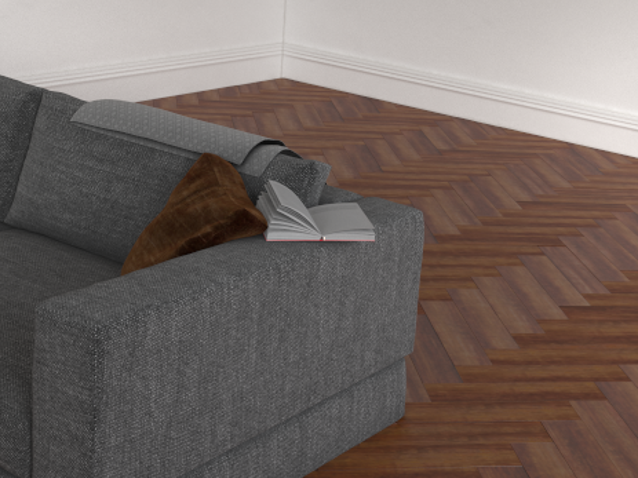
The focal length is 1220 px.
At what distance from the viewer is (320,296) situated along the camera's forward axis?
313 centimetres

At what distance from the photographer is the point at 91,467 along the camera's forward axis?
2.62 metres

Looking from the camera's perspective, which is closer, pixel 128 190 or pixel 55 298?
pixel 55 298

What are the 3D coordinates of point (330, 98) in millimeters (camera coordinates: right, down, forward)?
(74, -911, 7912)

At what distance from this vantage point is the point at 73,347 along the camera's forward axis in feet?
8.42

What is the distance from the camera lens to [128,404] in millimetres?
2652

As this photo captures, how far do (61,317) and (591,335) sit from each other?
2.32 meters

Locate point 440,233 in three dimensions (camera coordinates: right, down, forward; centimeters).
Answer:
(53, -2, 536)

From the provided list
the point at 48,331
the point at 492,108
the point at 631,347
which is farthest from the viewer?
the point at 492,108

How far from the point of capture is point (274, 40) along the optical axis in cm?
835

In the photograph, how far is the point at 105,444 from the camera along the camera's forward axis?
8.61ft

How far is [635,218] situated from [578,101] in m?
1.54

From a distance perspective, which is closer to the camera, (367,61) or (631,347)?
(631,347)

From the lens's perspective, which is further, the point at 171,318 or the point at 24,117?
the point at 24,117

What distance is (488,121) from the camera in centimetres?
752

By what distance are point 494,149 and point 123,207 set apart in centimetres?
366

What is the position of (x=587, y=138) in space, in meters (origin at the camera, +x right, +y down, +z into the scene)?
(1.59, -0.60, 7.13)

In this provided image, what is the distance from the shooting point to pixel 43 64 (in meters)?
6.82

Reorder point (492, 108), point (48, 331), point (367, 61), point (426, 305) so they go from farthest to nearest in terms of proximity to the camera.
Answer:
point (367, 61) > point (492, 108) > point (426, 305) > point (48, 331)

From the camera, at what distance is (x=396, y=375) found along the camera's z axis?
140 inches

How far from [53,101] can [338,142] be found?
3060 millimetres

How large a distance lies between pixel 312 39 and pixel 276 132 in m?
1.55

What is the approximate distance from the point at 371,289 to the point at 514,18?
4348 millimetres
